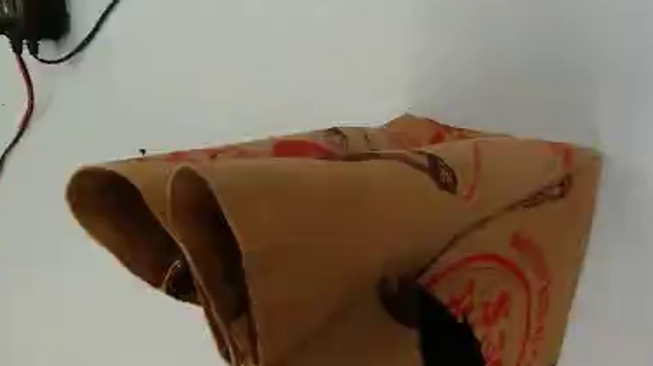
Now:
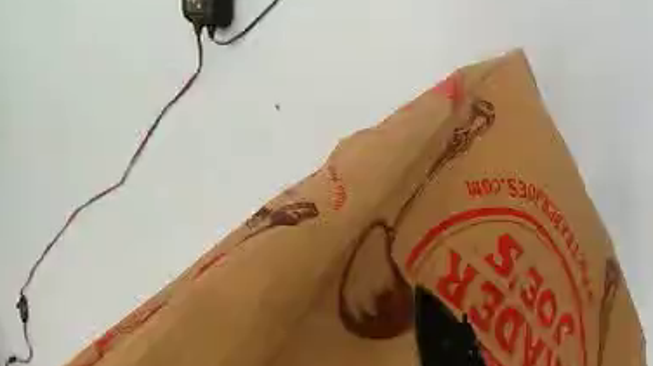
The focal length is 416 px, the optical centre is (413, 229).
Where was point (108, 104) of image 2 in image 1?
out of view
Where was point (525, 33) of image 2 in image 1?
[500, 21]
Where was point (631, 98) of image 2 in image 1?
out of view
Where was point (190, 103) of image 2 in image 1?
[31, 148]
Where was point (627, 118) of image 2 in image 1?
out of view
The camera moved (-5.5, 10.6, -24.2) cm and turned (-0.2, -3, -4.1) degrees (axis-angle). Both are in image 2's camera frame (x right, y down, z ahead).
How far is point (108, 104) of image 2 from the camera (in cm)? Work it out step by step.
Same point in image 1: out of view, so can't triangulate
Depth ~ 100.9 cm
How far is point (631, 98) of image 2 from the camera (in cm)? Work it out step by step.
Same point in image 1: out of view, so can't triangulate
Depth ~ 53.9 cm
